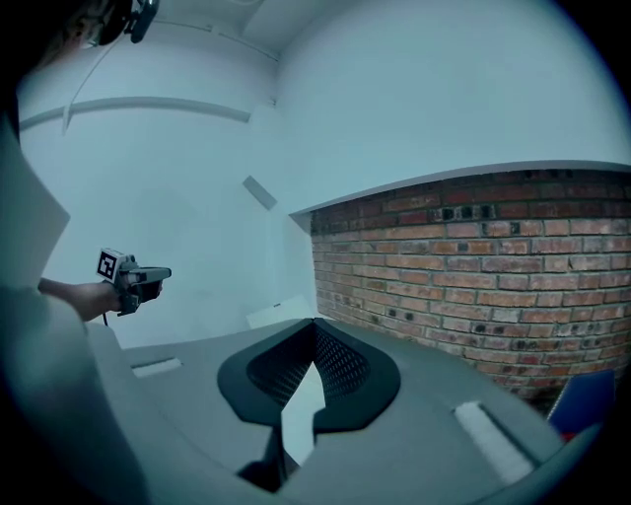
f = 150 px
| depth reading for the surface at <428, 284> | 0.48 m |
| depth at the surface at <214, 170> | 0.70 m |
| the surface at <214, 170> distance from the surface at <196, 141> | 0.22 m |
